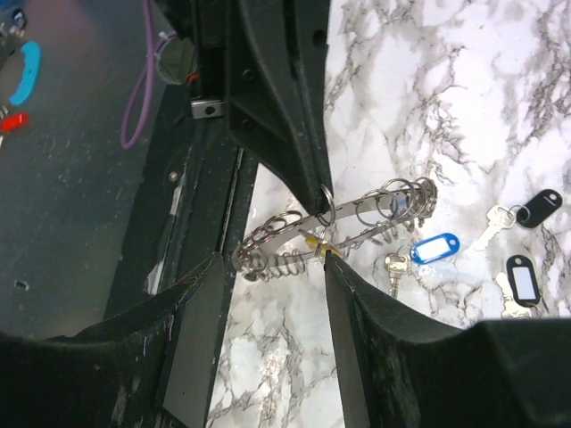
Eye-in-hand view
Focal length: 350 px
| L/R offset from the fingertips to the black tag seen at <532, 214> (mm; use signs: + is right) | +243 |
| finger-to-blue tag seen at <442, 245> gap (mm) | 255 |
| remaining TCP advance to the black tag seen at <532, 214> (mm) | 134 |
